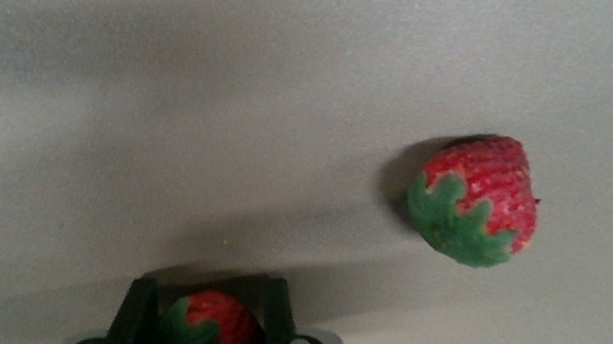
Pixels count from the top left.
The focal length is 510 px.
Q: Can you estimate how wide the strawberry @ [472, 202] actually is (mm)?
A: 29 millimetres wide.
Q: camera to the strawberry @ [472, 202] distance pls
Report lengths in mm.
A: Somewhere near 123 millimetres.
